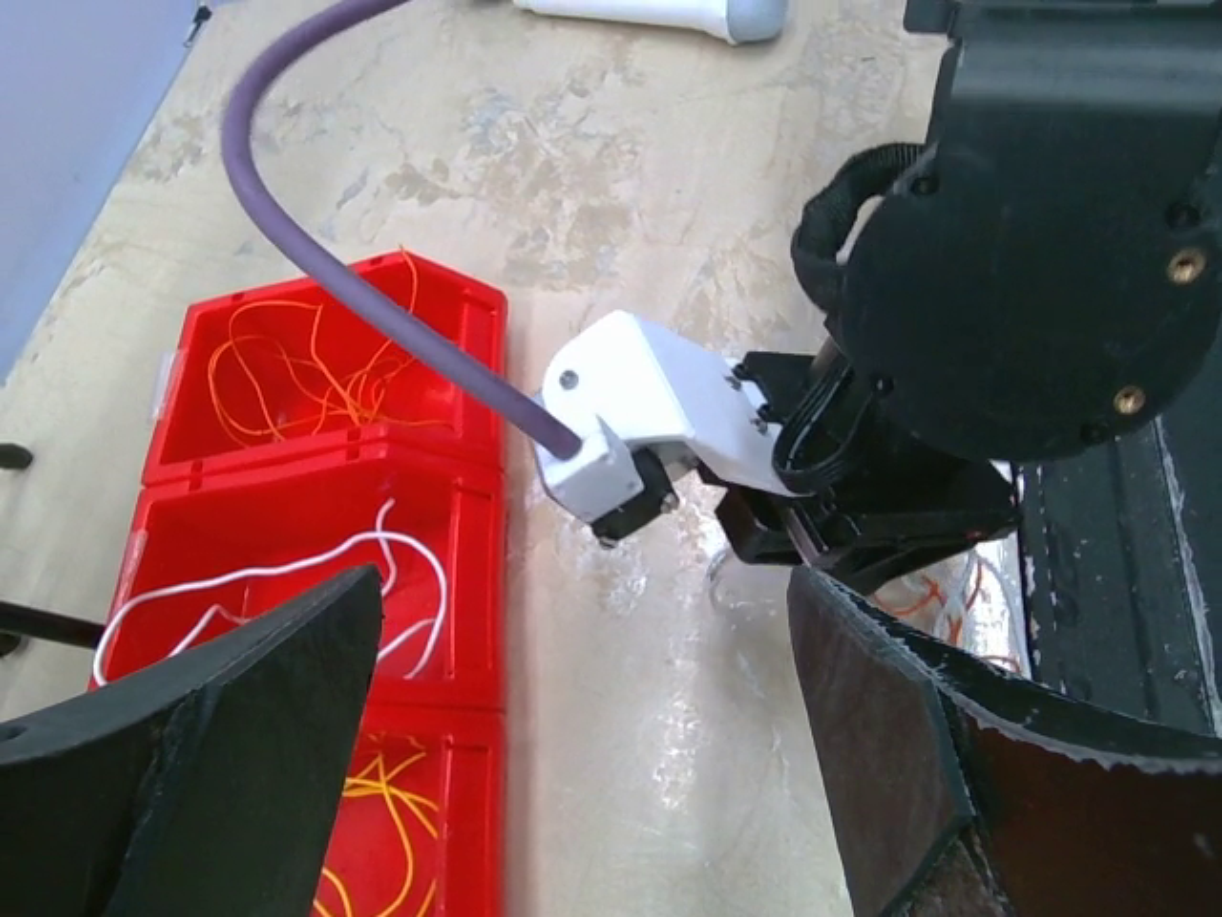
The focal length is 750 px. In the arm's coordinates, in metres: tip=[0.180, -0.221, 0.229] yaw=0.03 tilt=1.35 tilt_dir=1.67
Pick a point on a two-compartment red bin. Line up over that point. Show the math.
Two-compartment red bin: pixel (312, 453)
Going straight down, the gripper lands at: (732, 744)
Gap right in the image ≈ -0.180 m
Gap up in the image ≈ 0.126 m
Image right, in the arm's axes = (cos(yaw), sin(yaw)) = (cos(0.03), sin(0.03)) = (1.000, 0.030)
Image up, in the arm's axes = (-sin(yaw), cos(yaw)) = (-0.030, 1.000)
Move = gap right × image right + gap up × image up = -0.180 × (1.000, 0.030) + 0.126 × (-0.030, 1.000) = (-0.184, 0.121) m
Target = tip + move = (0.180, -0.221) + (-0.184, 0.121) = (-0.004, -0.100) m
Distance to move = √((-0.184)² + 0.121²) = 0.220 m
Lined up already (within 0.02 m)? 0.220 ≥ 0.02, so no
